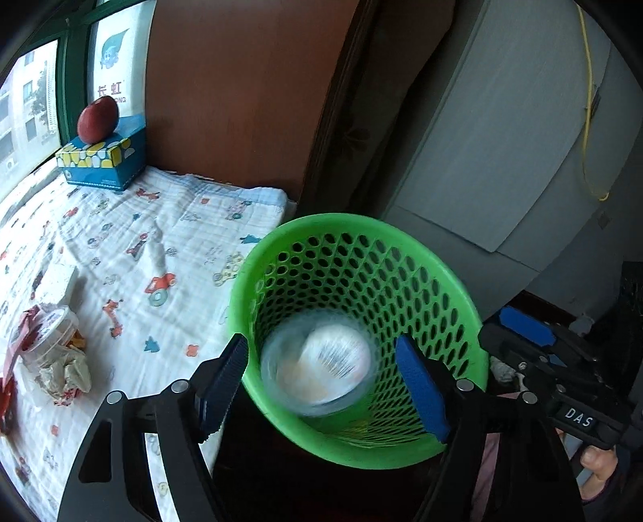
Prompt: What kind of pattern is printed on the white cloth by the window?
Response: Small colorful cartoon vehicles

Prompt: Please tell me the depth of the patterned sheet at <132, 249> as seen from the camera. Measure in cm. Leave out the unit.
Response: 24.9

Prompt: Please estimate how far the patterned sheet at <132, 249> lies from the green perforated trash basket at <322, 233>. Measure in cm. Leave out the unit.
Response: 24.7

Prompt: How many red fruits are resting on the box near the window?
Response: There is one red fruit on the box.

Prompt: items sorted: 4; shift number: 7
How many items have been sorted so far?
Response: So far, 4 items have been sorted.

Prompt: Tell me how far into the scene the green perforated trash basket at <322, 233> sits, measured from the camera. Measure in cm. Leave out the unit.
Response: 28.8

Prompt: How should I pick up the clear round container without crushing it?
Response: Grip its sides gently

